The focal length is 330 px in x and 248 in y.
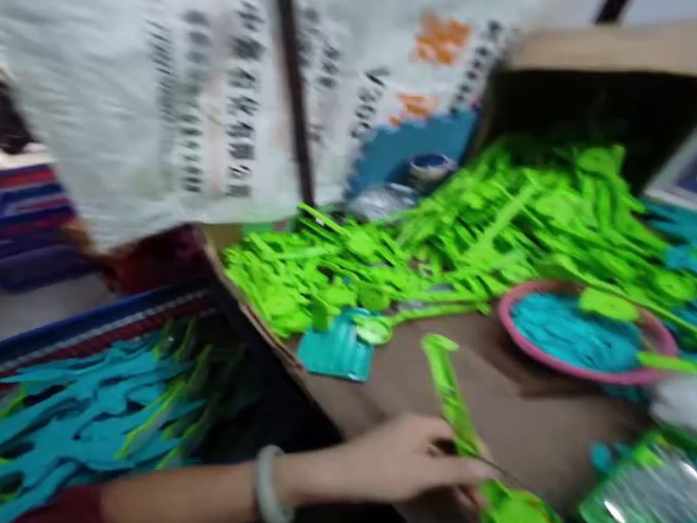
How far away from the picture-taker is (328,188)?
0.658 meters

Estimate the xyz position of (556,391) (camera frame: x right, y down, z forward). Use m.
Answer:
(0.238, 0.197, 0.418)

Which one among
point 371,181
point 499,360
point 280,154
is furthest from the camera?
point 371,181

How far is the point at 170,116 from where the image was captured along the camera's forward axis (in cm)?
34.9

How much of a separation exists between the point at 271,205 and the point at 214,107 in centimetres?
23.0

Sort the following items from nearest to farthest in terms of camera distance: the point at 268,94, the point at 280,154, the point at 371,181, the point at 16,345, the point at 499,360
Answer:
1. the point at 268,94
2. the point at 499,360
3. the point at 280,154
4. the point at 371,181
5. the point at 16,345

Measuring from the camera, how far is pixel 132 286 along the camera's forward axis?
143.0cm

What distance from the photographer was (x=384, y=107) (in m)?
0.516

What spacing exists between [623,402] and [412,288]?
0.943 feet

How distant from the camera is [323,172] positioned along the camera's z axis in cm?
61.3

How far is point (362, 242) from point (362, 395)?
303 millimetres

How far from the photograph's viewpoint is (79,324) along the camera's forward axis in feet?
2.895

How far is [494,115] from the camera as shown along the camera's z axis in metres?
0.626

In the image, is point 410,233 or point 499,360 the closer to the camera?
point 499,360

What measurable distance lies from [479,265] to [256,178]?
1.285 ft

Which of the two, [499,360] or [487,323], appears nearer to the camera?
[499,360]

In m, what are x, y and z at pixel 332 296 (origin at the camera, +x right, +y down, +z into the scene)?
(-0.025, 0.068, 0.494)

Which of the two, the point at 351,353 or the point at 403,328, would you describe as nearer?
the point at 351,353

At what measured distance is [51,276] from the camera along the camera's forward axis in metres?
1.390

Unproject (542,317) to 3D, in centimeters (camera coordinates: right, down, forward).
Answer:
(24.9, 9.4, 45.8)

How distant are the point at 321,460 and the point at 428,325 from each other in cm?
28.4

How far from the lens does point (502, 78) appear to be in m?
0.577

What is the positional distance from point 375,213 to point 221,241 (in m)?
0.346
